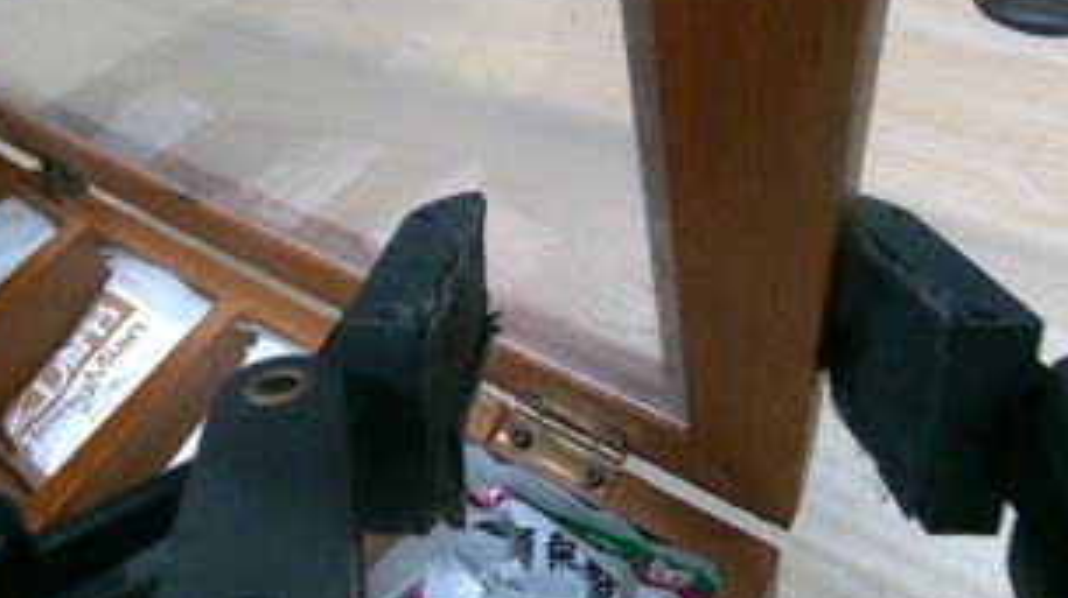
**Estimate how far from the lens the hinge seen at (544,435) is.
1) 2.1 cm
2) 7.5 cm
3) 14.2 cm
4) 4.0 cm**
3

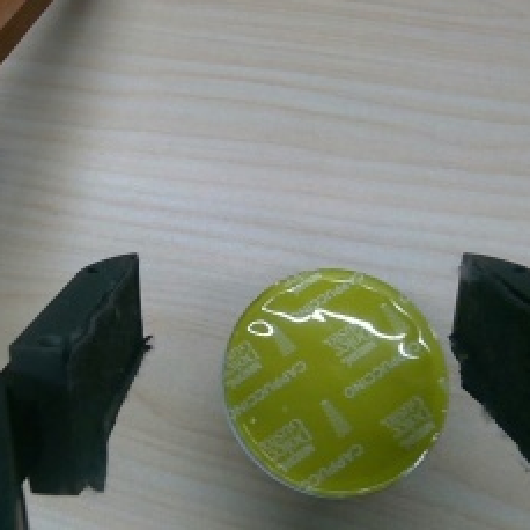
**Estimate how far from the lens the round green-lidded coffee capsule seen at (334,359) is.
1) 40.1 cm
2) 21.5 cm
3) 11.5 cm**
3

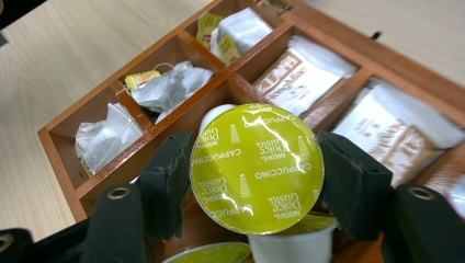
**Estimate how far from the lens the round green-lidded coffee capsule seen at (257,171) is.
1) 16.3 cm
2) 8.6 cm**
2

